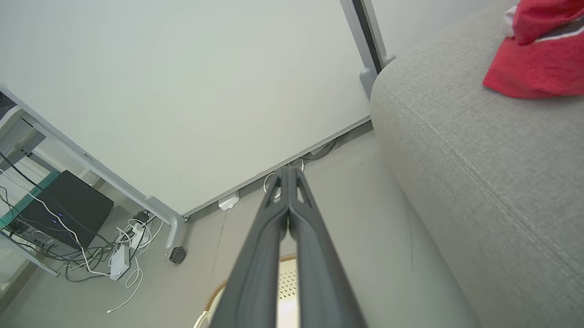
**how far apart the surface at (513, 285) and the surface at (42, 253)**
2.240 meters

**how far is the surface at (321, 156) from the surface at (451, 33) in real life**
0.596 meters

**How long would a straight line from the surface at (437, 258) to the surface at (123, 171) be?**
1.034 meters

**Could you figure out which of the surface at (513, 285) and the surface at (437, 258) is farther away?**
the surface at (437, 258)

**Depth estimate for the surface at (123, 171), please.**
0.841 meters

**Is the surface at (451, 33) nearer the camera than the surface at (321, 156), or is it the reverse?**
the surface at (451, 33)

**Does the surface at (261, 53) sit beyond the 0.4 meters mark from the camera? Reply YES or NO.**
YES

